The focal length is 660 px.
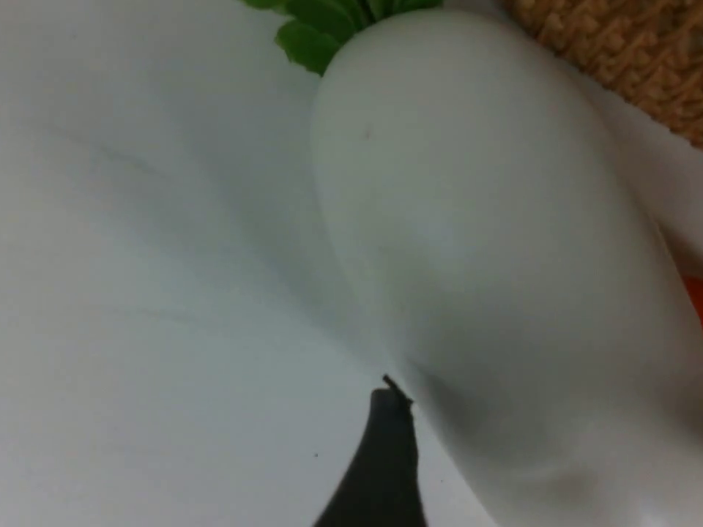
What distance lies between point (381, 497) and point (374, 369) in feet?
0.259

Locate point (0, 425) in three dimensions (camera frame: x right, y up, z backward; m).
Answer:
(-0.073, -0.034, -0.136)

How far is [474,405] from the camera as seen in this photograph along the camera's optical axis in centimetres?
11.9

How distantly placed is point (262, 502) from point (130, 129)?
89mm

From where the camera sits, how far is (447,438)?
12.6 cm

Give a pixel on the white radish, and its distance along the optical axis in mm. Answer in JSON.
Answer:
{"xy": [490, 219], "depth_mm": 116}

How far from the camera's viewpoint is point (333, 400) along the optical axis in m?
0.154

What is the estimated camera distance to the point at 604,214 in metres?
0.119

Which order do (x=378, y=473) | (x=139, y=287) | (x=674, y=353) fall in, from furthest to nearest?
(x=139, y=287) → (x=674, y=353) → (x=378, y=473)

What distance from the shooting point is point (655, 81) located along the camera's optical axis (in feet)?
0.458

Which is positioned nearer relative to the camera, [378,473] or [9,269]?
[378,473]

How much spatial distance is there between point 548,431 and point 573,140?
0.052m

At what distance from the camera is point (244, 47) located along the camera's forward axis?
0.507ft

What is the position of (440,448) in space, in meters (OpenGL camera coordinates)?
(0.021, -0.045, -0.160)

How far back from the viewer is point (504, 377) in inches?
4.57

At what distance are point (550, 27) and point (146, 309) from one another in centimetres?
10.6

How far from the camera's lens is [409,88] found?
0.404 ft

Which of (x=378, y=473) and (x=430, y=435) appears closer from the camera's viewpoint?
(x=378, y=473)
